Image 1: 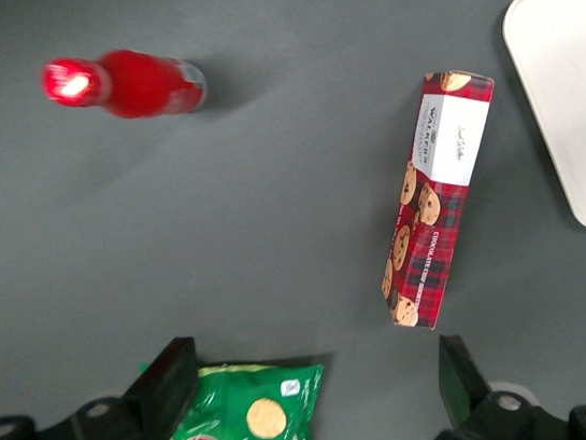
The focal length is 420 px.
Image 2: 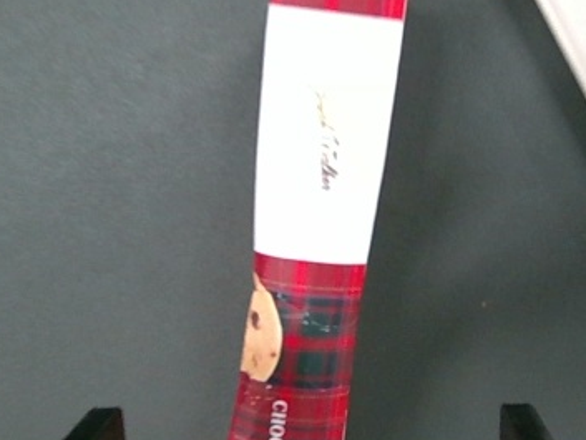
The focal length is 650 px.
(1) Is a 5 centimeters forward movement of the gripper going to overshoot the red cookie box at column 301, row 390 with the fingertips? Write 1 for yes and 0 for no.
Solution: 1
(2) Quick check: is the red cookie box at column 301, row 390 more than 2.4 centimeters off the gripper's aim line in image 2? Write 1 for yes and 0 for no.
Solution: 0
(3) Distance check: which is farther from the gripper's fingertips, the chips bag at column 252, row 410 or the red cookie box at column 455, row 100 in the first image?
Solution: chips bag
